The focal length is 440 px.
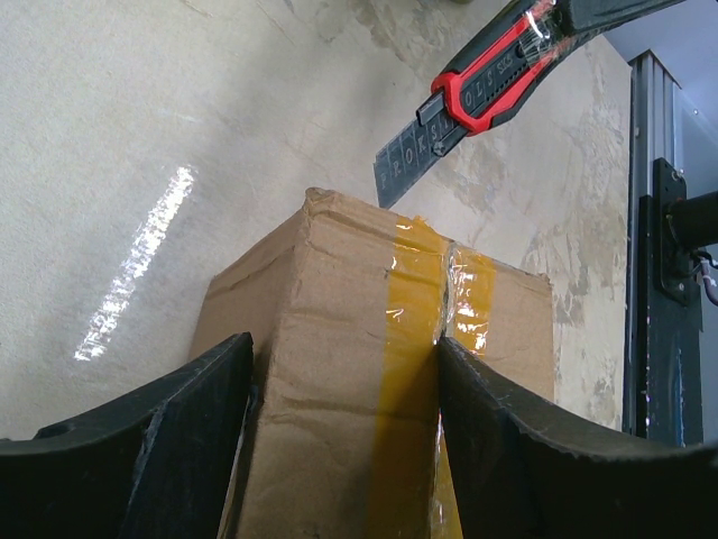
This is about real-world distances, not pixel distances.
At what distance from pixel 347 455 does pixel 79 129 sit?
215mm

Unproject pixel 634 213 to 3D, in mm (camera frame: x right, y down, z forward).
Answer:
(338, -75, 547)

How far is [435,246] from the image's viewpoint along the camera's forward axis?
0.496ft

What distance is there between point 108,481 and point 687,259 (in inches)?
26.41

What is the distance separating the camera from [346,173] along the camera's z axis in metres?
0.309

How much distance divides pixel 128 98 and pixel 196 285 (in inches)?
4.34

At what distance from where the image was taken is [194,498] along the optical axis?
0.097 m

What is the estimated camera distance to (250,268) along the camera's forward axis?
178mm

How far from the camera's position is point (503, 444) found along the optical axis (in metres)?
0.079

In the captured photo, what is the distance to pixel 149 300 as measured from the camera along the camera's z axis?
0.735 feet

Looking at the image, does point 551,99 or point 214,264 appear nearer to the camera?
point 214,264

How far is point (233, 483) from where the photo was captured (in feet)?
0.359

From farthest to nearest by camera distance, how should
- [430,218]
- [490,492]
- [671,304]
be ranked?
[671,304] → [430,218] → [490,492]

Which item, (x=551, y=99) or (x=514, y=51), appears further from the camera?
(x=551, y=99)

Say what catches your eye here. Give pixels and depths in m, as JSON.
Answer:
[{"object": "blade", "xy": [406, 167], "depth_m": 0.161}, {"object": "metal rail", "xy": [641, 146], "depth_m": 0.600}]

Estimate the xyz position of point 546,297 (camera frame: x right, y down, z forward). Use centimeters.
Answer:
(7.5, 1.0, 18.1)

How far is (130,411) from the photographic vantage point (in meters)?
0.083

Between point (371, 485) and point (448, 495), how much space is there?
28mm
